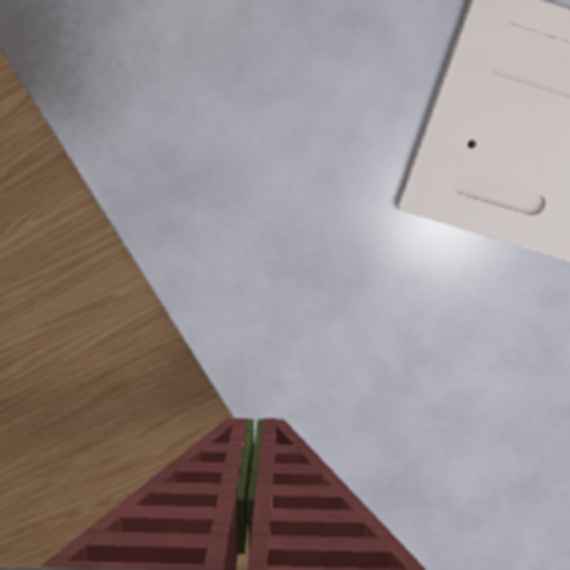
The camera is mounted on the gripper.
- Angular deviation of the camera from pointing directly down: 18 deg
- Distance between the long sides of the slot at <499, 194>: 1.5 cm
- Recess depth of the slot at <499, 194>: 0.6 cm
